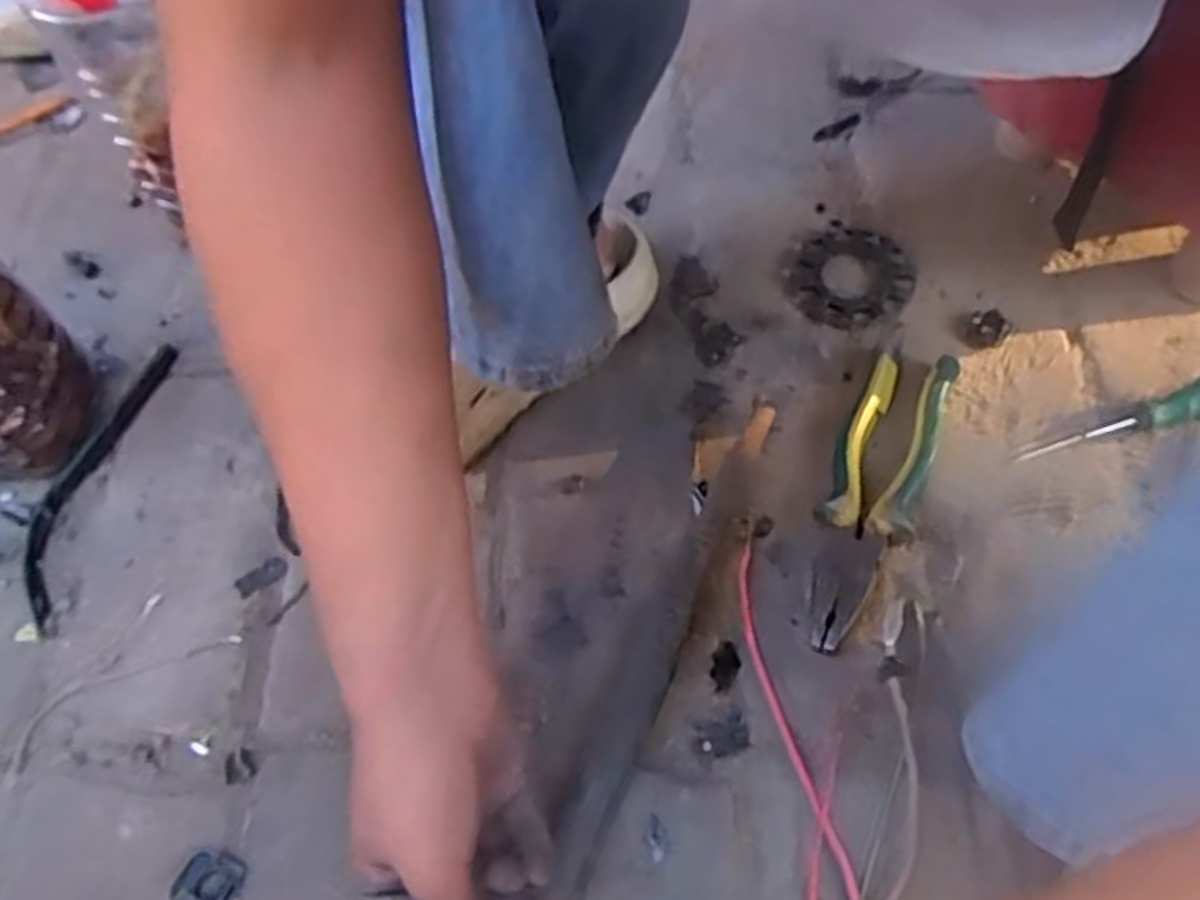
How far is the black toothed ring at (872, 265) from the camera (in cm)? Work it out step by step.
Edge pixels: (780, 276), (916, 276)
True size across the line of sight ~ 8.7 cm
Apparent size = 916 - 780 = 136 px
Focal length ~ 910 px
Distance from the camera = focal length * true size / apparent size = 910 * 8.7 / 136 = 58.2 cm
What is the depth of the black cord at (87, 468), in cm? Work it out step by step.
Edge pixels: (170, 344), (35, 628)
True size across the line of sight ~ 18.6 cm
Apparent size = sqrt((170 - 35)**2 + (628 - 344)**2) = 314 px
Distance from the camera = focal length * true size / apparent size = 910 * 18.6 / 314 = 53.9 cm
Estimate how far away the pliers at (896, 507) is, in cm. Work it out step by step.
Edge pixels: (900, 359), (817, 652)
True size across the line of sight ~ 16.8 cm
Apparent size = sqrt((900 - 817)**2 + (652 - 359)**2) = 305 px
Distance from the camera = focal length * true size / apparent size = 910 * 16.8 / 305 = 50.1 cm
